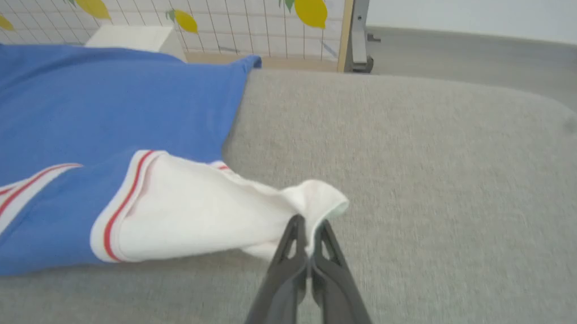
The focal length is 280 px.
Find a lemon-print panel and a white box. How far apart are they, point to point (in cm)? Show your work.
Lemon-print panel: at (219, 17), depth ≈ 72.0 cm
White box: at (129, 36), depth ≈ 73.2 cm
Gap in the image plane ≈ 25.1 cm
Depth gap = 73.2 - 72.0 = 1.2 cm
Straight-line distance = √(gap in the image plane² + depth gap²) = √(25.1² + 1.2²) = 25.1 cm
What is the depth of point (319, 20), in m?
0.702
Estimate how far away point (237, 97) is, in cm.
27.8
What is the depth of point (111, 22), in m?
0.756
